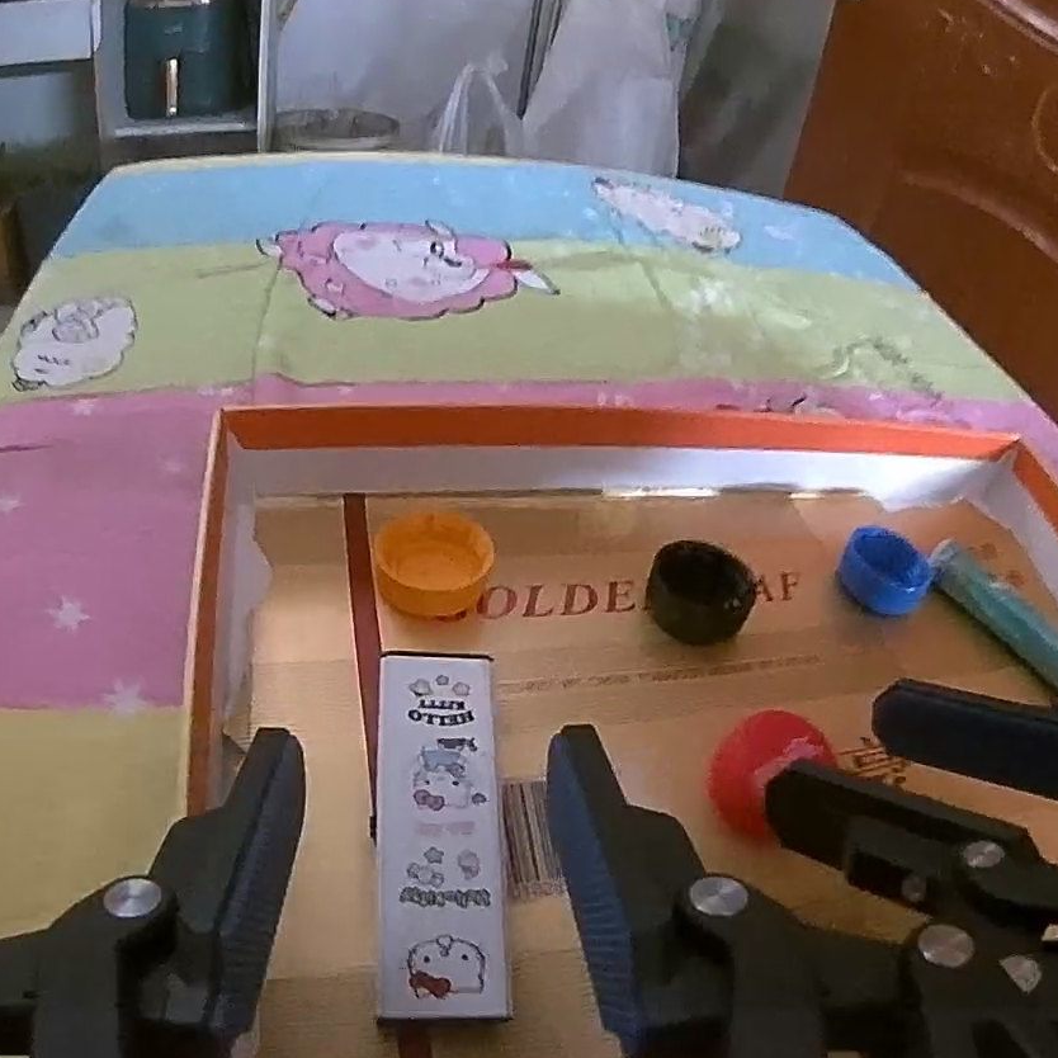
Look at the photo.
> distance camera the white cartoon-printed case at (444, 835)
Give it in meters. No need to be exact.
0.14 meters.
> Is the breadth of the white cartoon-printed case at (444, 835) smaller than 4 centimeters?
Yes.
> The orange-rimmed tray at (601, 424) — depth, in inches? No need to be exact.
9 inches.
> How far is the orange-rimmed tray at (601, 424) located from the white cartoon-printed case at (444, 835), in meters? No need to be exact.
0.13 meters.
